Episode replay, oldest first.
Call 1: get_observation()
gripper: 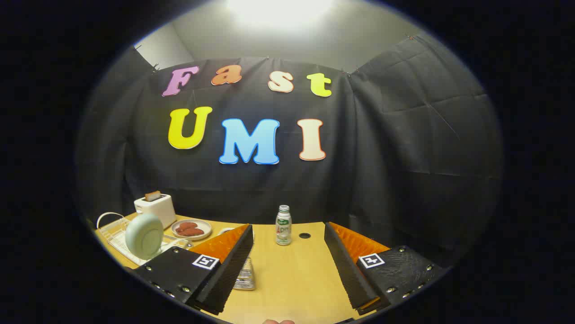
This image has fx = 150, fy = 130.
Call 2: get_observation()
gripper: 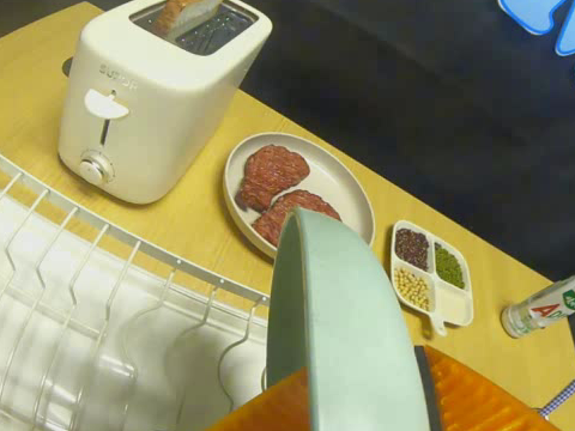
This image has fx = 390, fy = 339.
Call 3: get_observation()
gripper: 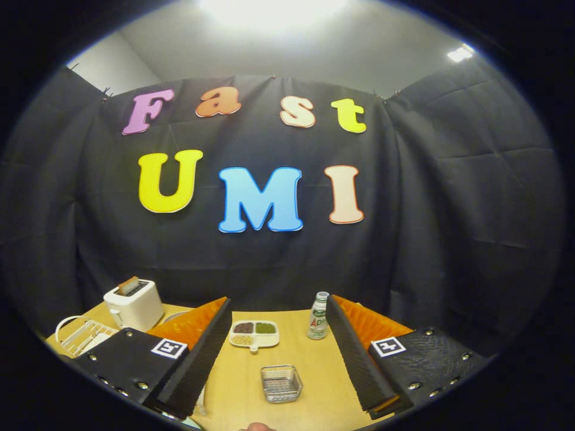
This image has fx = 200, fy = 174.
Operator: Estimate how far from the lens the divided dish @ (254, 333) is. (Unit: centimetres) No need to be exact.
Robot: approximately 49 cm
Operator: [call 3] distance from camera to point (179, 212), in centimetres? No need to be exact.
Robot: approximately 72 cm
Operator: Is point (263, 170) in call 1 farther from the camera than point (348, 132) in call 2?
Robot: yes
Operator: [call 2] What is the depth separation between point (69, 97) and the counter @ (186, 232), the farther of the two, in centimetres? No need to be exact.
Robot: approximately 11 cm
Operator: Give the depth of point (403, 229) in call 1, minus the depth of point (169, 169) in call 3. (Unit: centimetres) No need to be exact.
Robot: -18 cm
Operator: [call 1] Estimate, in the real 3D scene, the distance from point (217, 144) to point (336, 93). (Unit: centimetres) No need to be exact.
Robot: approximately 93 cm
